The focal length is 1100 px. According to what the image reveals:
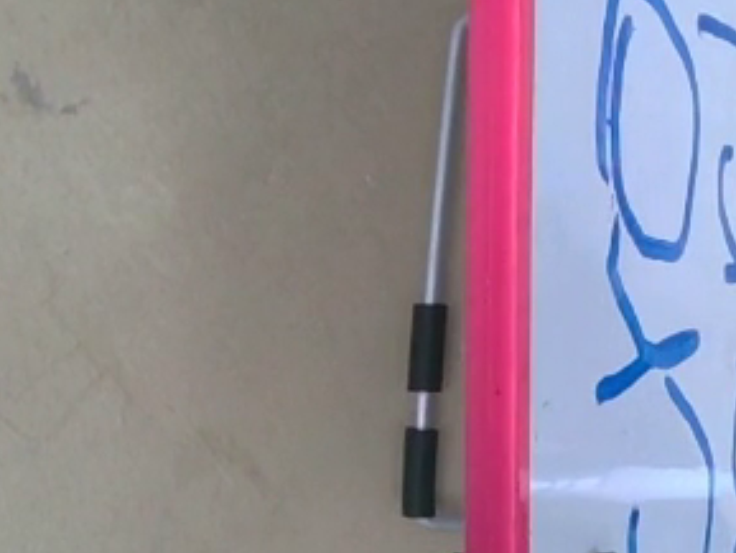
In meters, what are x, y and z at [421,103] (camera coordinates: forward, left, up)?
(0.335, -0.017, 0.051)

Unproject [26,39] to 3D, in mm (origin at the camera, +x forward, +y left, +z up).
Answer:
(311, 85, 59)

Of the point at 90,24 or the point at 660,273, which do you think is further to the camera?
the point at 90,24

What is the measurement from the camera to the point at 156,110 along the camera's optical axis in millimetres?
318

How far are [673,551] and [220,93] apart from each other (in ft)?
0.66

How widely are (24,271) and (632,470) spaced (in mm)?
206

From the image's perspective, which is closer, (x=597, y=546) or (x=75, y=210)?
(x=597, y=546)

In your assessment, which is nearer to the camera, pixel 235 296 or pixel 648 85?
pixel 648 85

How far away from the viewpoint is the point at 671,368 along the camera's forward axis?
0.16 metres

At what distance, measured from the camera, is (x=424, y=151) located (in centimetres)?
33.5

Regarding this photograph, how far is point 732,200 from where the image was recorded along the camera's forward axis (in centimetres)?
19.0

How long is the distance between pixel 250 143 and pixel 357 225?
3.7cm

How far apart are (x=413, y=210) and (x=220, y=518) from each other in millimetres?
106

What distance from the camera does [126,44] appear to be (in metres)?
0.32

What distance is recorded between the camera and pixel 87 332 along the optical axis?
31.3 cm

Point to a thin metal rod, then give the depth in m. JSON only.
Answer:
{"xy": [439, 220], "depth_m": 0.335}

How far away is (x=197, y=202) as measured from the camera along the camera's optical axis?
1.048 ft

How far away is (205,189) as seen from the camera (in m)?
0.32
